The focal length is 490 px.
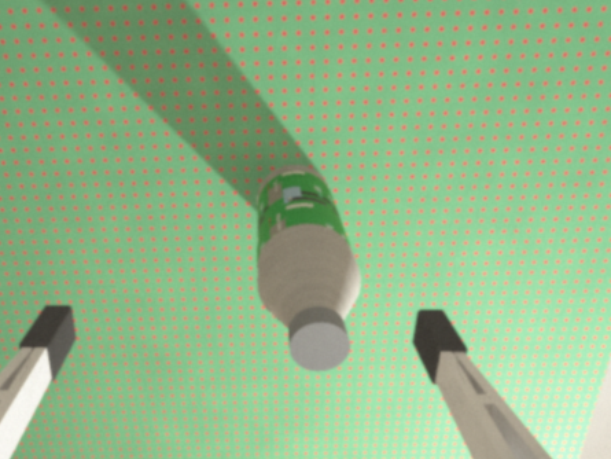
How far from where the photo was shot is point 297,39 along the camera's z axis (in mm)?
356

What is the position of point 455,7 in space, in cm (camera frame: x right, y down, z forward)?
(10.8, -16.2, 35.7)

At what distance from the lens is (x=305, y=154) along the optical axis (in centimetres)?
39.7

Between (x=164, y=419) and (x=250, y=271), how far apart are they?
202 millimetres

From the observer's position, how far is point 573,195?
17.13 inches

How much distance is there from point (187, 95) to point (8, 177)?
16.8 centimetres

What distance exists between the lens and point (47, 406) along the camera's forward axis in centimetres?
49.2

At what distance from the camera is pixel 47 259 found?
41.8cm

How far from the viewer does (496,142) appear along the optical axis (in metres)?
0.407

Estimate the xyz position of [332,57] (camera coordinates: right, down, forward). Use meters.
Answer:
(0.020, -0.131, 0.364)

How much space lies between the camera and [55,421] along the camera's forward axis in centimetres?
50.2

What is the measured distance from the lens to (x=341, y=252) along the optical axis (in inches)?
11.26
